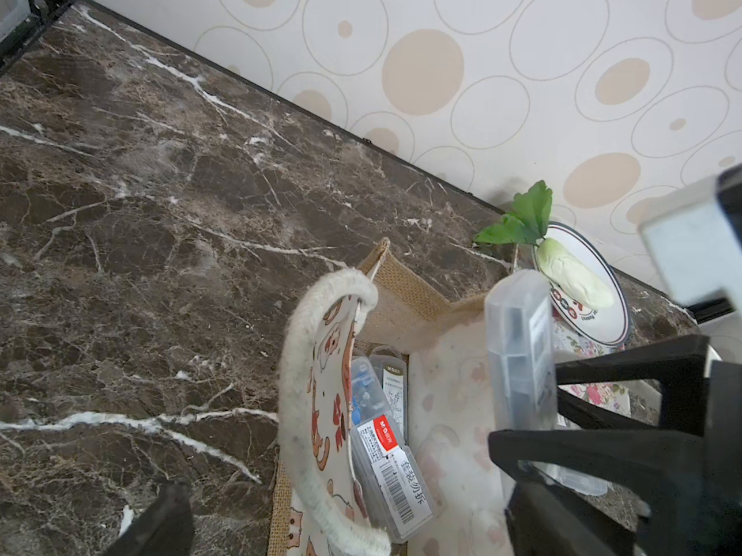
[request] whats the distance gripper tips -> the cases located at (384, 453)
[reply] 212 mm
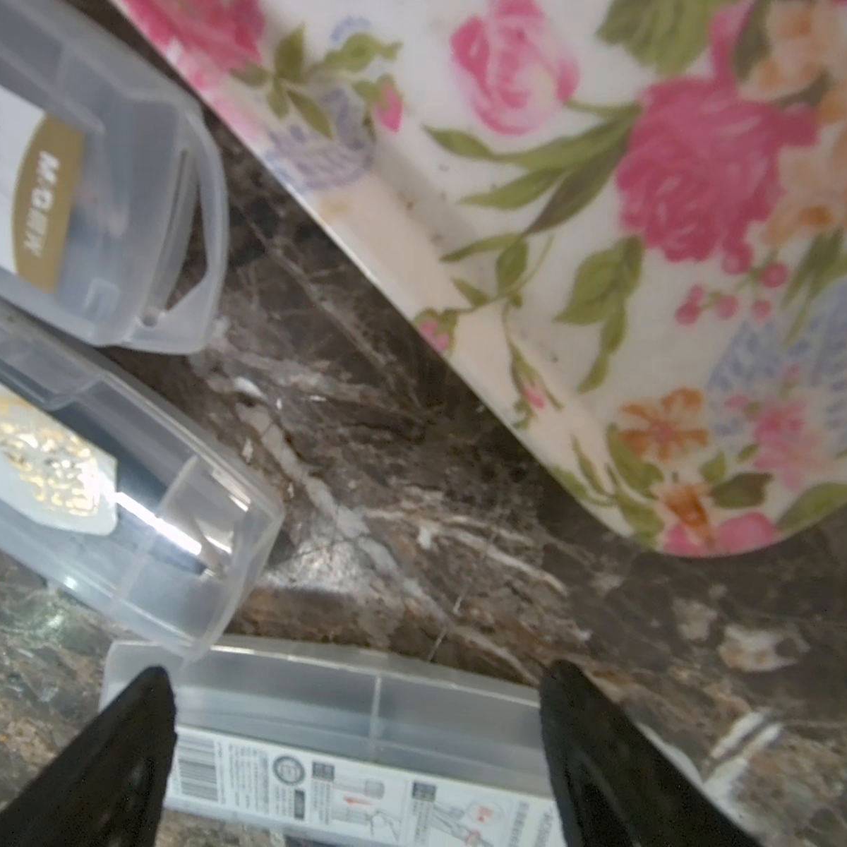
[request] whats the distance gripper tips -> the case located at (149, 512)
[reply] 53 mm
